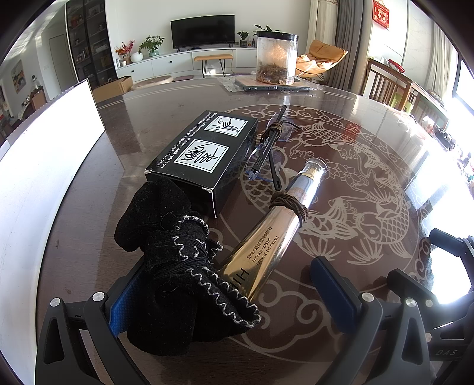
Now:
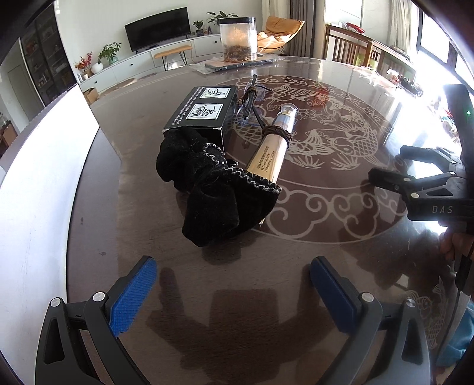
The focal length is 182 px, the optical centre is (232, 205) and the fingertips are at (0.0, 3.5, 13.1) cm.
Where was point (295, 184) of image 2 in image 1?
[293, 283]
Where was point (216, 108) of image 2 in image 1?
[217, 153]
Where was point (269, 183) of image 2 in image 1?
[247, 306]
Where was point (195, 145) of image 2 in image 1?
[167, 218]
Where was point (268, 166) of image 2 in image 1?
[263, 259]
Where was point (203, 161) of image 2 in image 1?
[165, 255]
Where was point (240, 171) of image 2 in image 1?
[210, 282]
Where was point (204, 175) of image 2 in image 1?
[163, 273]
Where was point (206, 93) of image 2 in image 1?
[214, 124]
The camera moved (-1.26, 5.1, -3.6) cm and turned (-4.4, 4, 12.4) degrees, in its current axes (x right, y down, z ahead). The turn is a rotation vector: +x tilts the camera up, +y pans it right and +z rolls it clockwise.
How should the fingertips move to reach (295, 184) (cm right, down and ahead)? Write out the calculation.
Match in image 1: (293, 283)
Lens distortion: noticeable, but triangulation still works here
Corrected for the turn = (293, 283) rotated by (4.4, -4, -12.4) degrees = (291, 253)
Parallax in y = 253 - 184 = 69 px
Pixels from centre = 253 - 205 = 48 px
Depth = (focal length × move down - pixels from centre × move ahead) / parallax = (182 × 5.1 - 48 × (-3.6)) / 69 = (928.2 - (-172.8)) / 69 = 1101 / 69 = 16.0 cm
Right of the camera ≈ 5.8 cm
Down from the camera ≈ -1.9 cm
Offset = (right, down, depth) - fingertips = (5.8, -1.9, 16.0) - (0.0, 3.5, 13.1) = (5.8, -5.4, 2.9) cm
Between the fingers? no
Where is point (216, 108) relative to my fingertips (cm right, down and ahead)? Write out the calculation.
Match in image 1: (217, 153)
Lens distortion: too large to triangulate
Depth by eye ≈ 16.0 cm
Right of the camera ≈ -1.6 cm
Down from the camera ≈ -9.4 cm
Offset = (right, down, depth) - fingertips = (-1.6, -9.4, 16.0) - (0.0, 3.5, 13.1) = (-1.6, -12.9, 2.9) cm
Between the fingers? no
